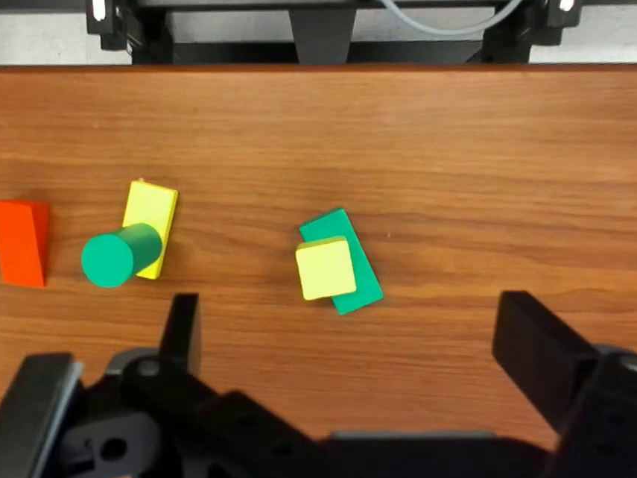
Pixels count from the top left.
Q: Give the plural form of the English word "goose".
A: The plural of "goose" is "geese".
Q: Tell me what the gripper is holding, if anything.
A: Nothing
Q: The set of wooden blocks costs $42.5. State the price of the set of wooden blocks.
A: $42.5
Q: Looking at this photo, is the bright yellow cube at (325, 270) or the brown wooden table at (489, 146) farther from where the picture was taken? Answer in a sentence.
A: The farther one is the brown wooden table.
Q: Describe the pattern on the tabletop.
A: The tabletop has a brown wood grain with streaks running mostly from side to side.
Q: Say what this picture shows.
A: A black gripper is open above a wooden surface with red, yellow and green blocks on it.
